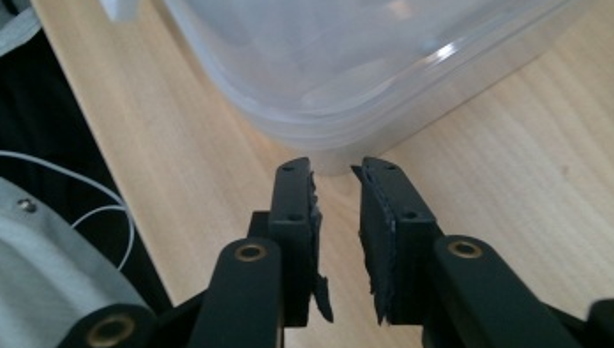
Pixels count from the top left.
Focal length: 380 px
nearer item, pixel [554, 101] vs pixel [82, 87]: pixel [554, 101]
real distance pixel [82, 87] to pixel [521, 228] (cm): 27.7
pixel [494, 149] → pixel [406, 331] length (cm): 10.8
